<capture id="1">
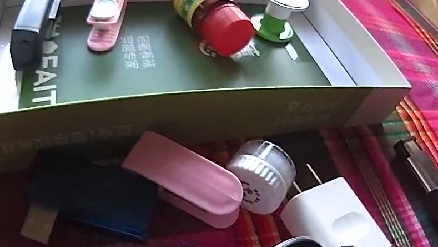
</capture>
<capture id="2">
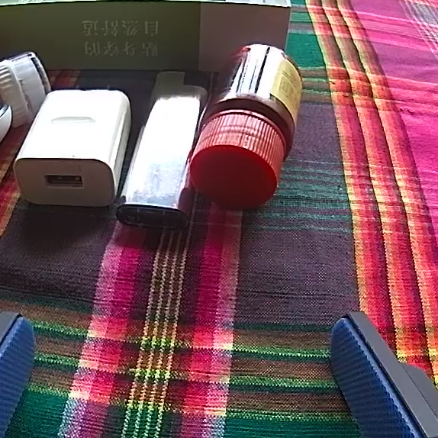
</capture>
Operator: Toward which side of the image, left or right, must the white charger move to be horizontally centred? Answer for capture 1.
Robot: left
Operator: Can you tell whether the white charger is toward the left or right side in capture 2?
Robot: left
